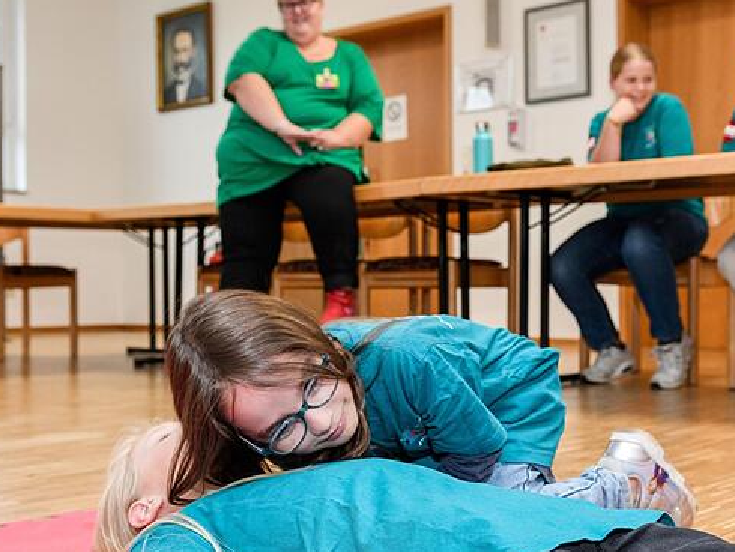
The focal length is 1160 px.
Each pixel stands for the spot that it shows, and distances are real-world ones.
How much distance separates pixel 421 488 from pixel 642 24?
4.96 meters

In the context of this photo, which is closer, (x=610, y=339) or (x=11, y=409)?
(x=11, y=409)

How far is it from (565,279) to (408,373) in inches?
97.4

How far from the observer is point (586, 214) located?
5.72 m

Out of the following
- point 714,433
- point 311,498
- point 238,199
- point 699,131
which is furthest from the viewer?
point 699,131

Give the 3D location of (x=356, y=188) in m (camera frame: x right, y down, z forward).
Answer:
(-0.03, -0.26, 3.52)

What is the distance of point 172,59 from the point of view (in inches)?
311

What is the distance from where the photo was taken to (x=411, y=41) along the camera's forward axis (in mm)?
6586

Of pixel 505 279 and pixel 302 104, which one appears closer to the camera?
pixel 302 104

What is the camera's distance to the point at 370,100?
3575mm

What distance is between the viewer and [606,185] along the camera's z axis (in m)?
3.21

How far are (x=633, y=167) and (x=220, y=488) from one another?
6.38ft

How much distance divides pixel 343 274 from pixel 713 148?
8.63ft

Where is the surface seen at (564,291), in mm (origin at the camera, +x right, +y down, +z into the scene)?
(621, 47, 3635)

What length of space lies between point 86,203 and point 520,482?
710 cm

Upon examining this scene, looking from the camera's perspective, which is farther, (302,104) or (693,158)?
(302,104)

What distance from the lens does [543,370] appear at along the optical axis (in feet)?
4.95

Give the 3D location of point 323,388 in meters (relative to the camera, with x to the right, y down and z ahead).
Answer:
(-0.04, 0.10, 1.02)

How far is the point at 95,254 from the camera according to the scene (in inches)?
325

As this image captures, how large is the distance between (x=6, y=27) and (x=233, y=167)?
4901 millimetres

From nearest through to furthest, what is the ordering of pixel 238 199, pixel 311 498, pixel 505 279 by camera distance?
pixel 311 498, pixel 238 199, pixel 505 279

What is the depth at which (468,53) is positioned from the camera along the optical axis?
6.12 m

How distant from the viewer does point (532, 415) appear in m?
1.49
